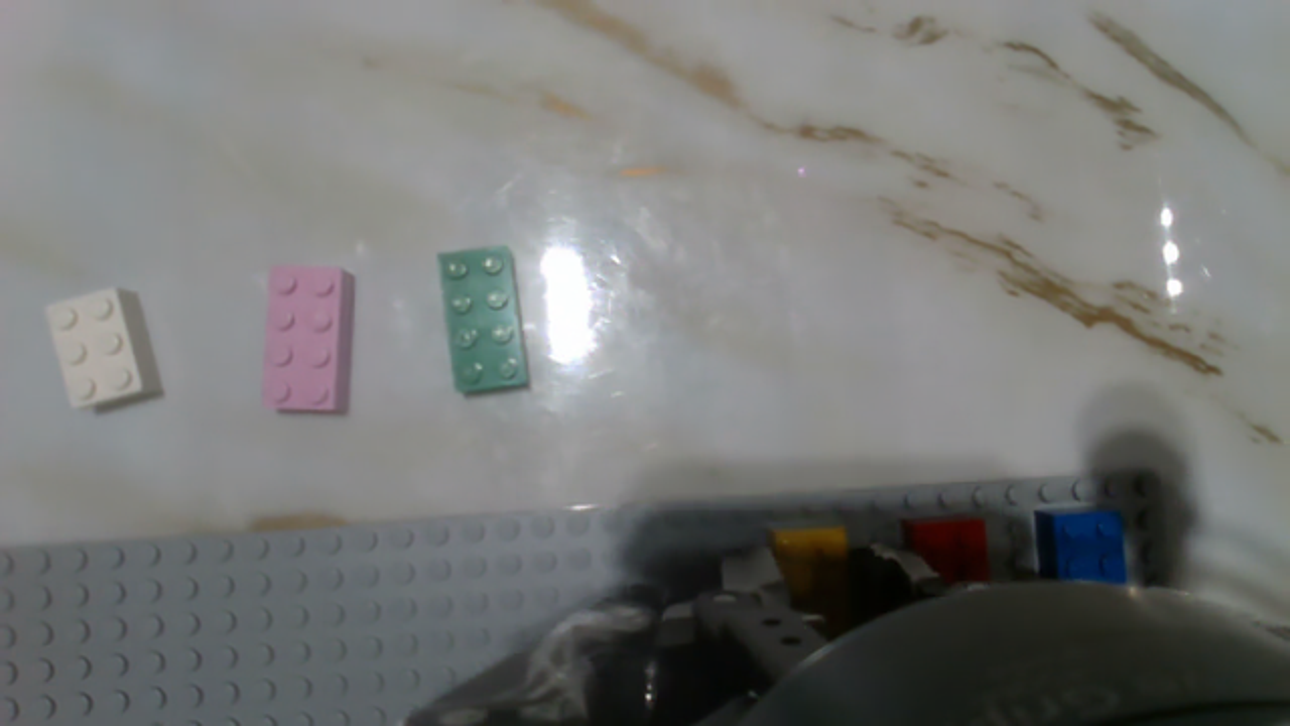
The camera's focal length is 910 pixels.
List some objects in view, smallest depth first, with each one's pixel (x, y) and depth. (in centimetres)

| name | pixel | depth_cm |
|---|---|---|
| white lego brick | [103, 347] | 20.2 |
| pink lego brick | [309, 329] | 20.4 |
| blue lego brick | [1071, 545] | 20.6 |
| green lego brick | [482, 311] | 20.7 |
| gray lego baseplate | [369, 624] | 20.7 |
| red lego brick | [956, 549] | 21.0 |

